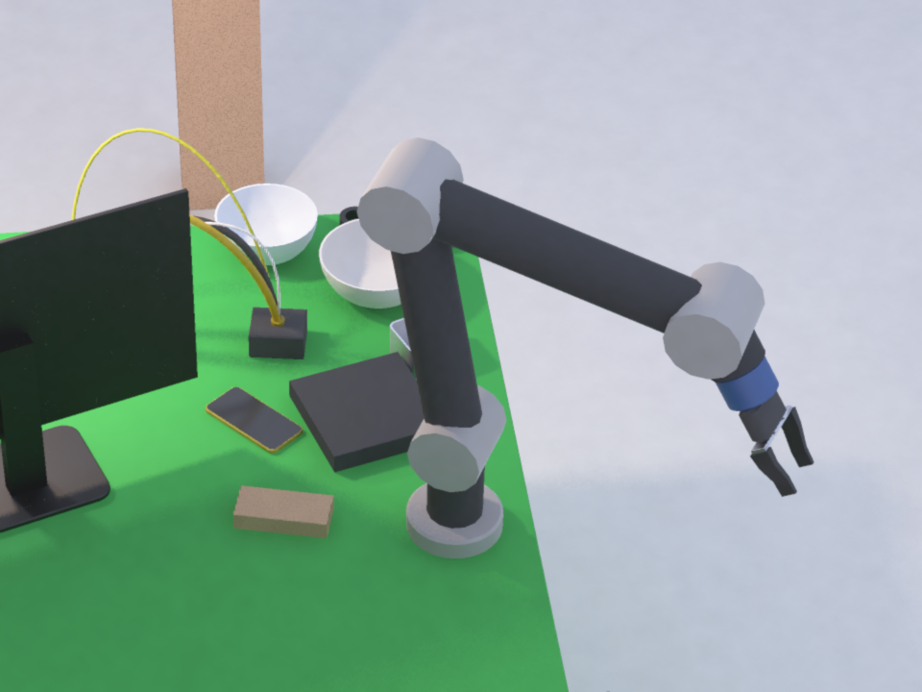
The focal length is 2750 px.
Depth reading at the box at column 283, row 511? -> Around 3.90 m.
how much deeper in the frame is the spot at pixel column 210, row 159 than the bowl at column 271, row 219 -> Around 1.15 m.
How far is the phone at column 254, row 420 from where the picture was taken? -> Around 4.07 m.
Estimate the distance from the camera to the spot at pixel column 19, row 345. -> Around 3.77 m.
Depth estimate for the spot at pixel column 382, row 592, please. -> Around 3.82 m.
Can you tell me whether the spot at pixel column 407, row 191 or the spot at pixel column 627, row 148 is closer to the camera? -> The spot at pixel column 407, row 191.
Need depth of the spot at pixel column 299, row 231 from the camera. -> Around 4.40 m.
